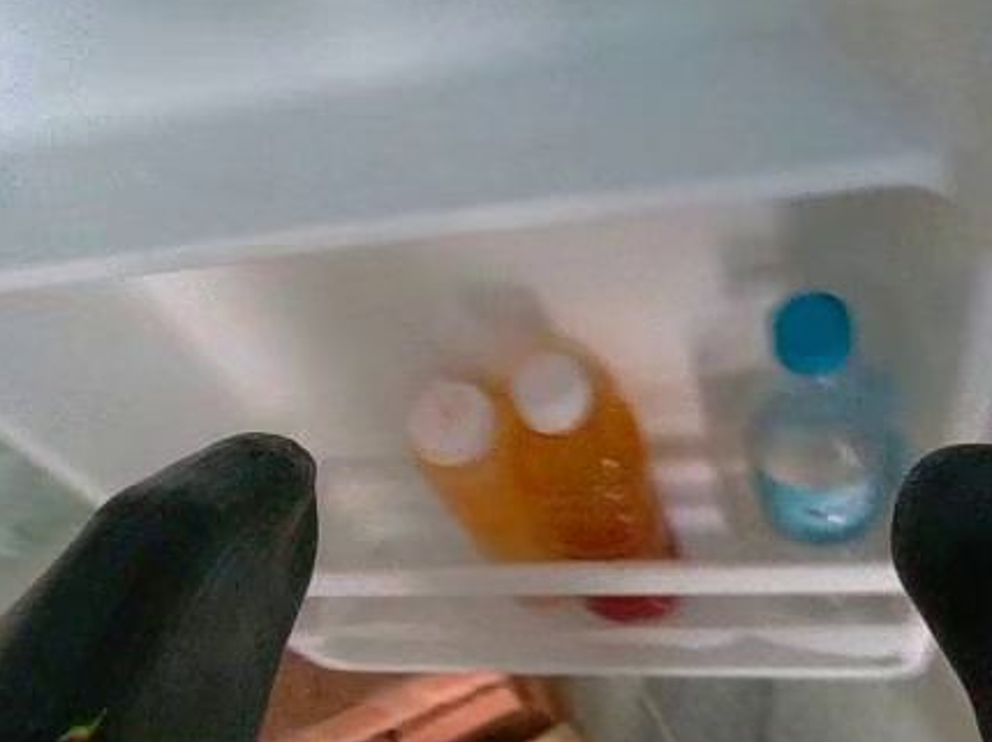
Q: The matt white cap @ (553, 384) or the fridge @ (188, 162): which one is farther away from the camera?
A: matt white cap
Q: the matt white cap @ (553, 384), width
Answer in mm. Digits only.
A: 33
